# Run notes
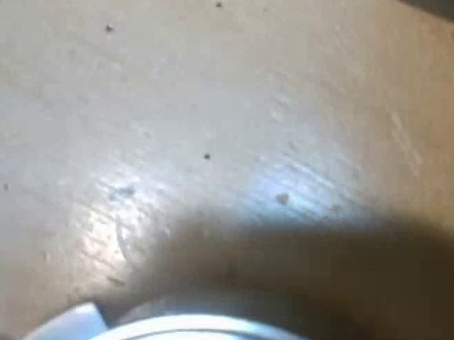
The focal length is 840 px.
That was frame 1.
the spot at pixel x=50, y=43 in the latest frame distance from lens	0.129 m.
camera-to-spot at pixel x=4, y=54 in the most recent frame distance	0.131 m.
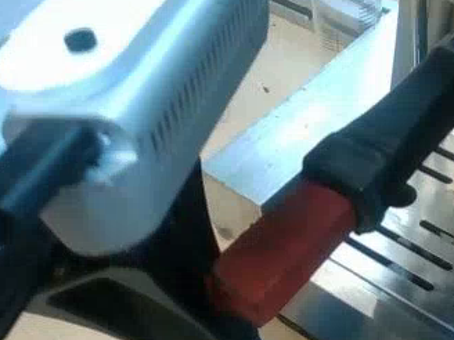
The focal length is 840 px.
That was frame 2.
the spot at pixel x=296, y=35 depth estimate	0.647 m.
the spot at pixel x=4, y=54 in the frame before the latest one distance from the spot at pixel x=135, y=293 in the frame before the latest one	0.041 m.
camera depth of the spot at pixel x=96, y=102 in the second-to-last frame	0.129 m.
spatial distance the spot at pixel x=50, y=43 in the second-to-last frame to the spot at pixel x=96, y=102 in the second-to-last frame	0.011 m.
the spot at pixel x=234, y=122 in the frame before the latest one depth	0.124 m.
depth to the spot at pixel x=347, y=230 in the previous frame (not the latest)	0.122 m.
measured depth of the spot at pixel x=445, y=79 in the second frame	0.288 m.
